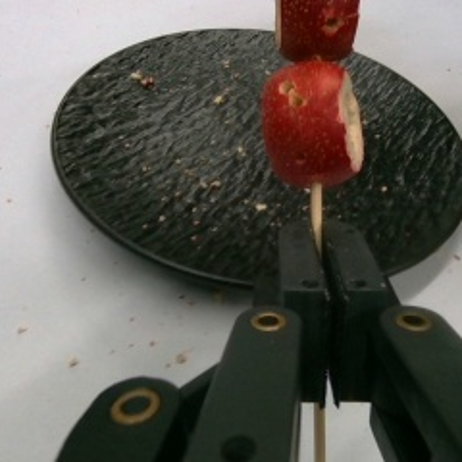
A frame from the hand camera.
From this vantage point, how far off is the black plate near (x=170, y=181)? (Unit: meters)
0.193 meters

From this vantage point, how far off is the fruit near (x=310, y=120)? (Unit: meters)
0.088 meters

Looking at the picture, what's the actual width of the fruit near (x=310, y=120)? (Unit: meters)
0.021 meters

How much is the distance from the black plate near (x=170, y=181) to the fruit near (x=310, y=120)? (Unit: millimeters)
119 millimeters

